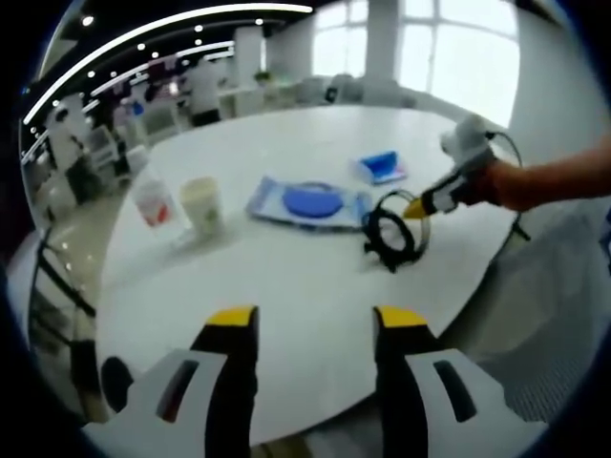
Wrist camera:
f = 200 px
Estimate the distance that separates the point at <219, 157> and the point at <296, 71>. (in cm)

Roughly 499.3 cm.

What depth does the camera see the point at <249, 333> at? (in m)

The depth is 0.081 m.

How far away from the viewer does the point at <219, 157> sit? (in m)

About 0.549 m from the camera.

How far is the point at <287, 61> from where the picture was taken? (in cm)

Around 404.0 cm.

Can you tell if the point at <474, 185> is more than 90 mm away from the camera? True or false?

true

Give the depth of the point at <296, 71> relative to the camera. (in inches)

157.5 in, roughly.

